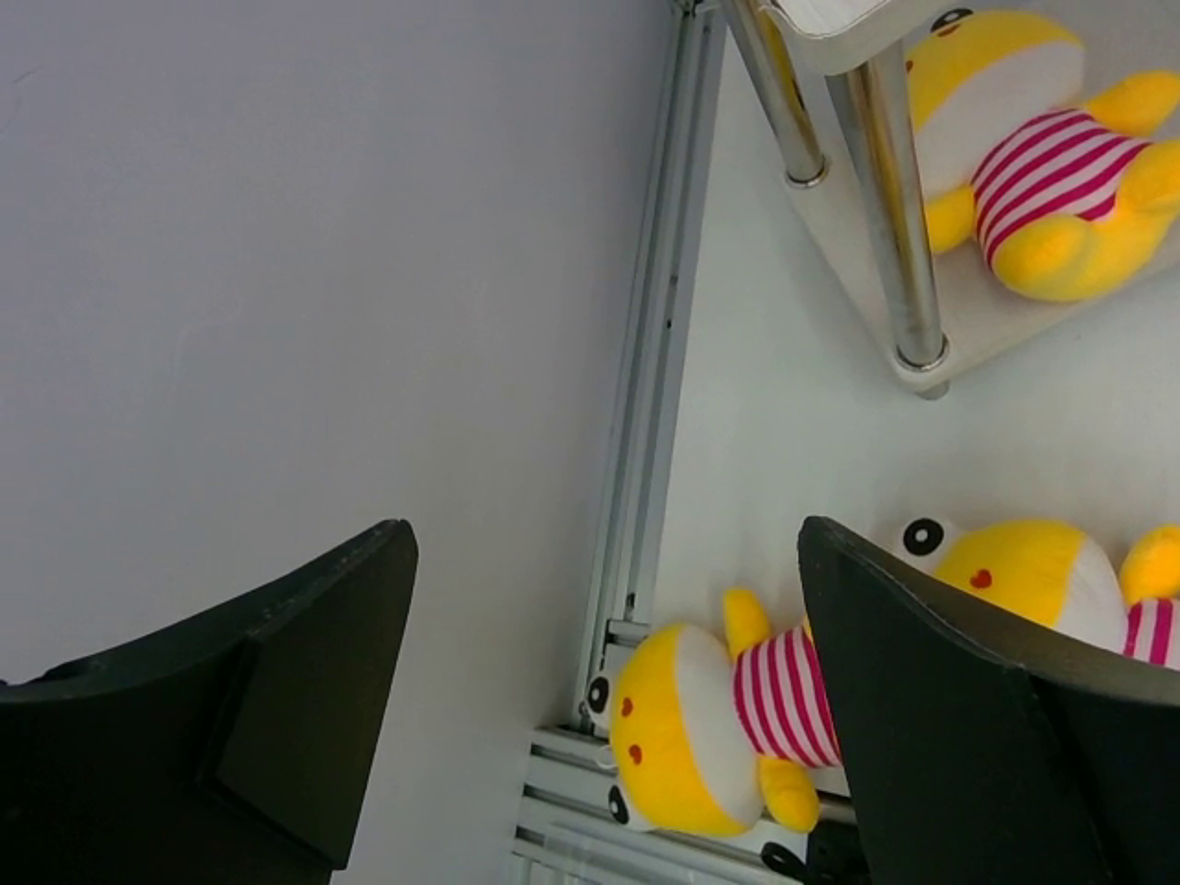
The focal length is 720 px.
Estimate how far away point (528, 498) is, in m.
0.546
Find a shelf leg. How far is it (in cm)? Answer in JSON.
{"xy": [871, 96], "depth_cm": 23.1}
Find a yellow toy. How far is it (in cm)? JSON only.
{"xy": [719, 727], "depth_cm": 42.3}
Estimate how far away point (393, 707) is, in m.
0.435
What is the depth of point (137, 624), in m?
0.303
